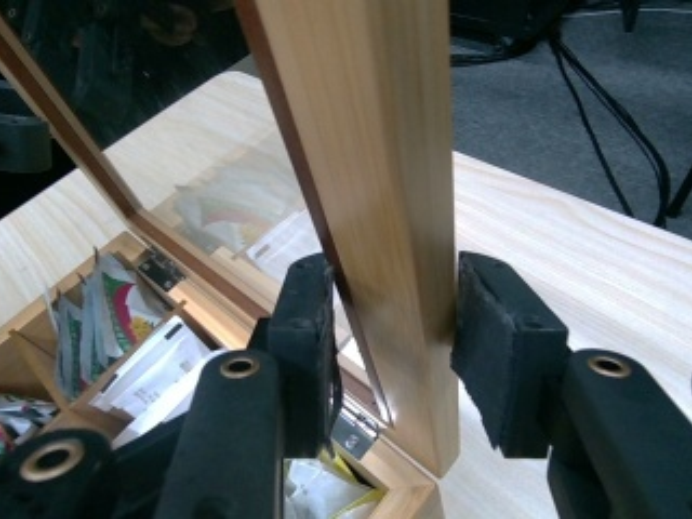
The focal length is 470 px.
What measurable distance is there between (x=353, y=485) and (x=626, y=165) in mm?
1234

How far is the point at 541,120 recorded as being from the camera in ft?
4.322

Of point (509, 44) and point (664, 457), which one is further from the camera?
point (509, 44)

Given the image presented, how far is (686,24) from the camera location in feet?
4.772

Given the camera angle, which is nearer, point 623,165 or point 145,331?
point 145,331

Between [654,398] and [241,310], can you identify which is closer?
[654,398]

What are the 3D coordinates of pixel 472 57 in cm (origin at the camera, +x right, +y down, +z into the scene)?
(41.8, -66.8, 153.8)

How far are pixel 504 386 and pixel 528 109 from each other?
1455 millimetres

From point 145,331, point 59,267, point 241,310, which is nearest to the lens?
point 241,310

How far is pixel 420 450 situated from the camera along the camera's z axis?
16.3cm

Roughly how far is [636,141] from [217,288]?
129.9 cm

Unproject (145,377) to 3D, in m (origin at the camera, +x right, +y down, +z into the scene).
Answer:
(-0.098, 0.058, 0.231)

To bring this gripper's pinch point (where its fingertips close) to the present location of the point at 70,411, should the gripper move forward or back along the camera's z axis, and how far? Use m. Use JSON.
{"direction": "forward", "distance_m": 0.102}

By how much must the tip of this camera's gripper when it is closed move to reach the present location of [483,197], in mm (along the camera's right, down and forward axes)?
(91, -52, 235)

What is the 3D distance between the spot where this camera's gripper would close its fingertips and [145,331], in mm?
188

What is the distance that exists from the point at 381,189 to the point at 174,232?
0.212 m

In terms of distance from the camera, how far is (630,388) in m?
0.063

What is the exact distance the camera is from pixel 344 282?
98 mm

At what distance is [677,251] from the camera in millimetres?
287

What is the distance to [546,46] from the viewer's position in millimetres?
1533

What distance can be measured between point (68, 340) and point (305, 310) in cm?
21.0

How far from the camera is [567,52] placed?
4.800ft

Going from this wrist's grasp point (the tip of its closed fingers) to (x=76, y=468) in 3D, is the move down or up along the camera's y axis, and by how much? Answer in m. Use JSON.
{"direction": "down", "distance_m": 0.017}

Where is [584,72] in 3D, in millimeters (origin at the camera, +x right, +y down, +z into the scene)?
(721, -564, 1396)

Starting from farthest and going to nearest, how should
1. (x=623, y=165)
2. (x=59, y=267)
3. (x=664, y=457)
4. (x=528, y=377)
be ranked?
1. (x=623, y=165)
2. (x=59, y=267)
3. (x=528, y=377)
4. (x=664, y=457)

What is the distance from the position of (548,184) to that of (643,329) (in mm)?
998

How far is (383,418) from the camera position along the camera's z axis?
171mm
